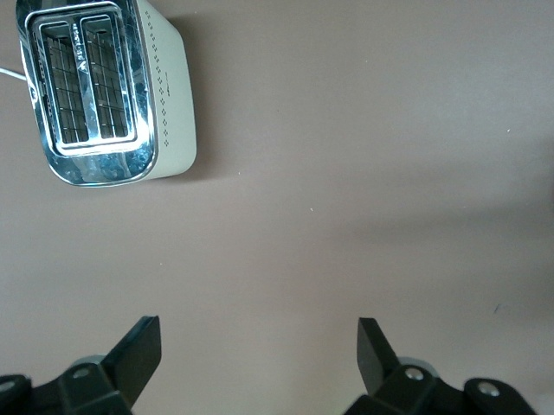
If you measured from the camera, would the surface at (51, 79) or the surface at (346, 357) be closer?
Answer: It looks like the surface at (51, 79) is nearer.
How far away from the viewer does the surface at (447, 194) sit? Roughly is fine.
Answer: 56 centimetres.
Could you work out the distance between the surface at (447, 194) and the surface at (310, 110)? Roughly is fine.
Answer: Best guess: 27 centimetres.
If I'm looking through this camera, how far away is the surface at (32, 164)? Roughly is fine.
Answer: The depth is 61 centimetres.
